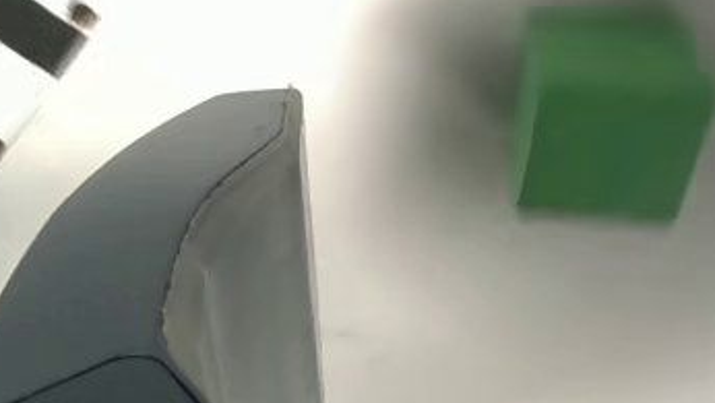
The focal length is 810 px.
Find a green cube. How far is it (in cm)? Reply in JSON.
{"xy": [618, 98], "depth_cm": 18.5}
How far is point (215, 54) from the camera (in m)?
0.237
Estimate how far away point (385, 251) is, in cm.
27.4
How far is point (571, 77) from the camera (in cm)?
18.5
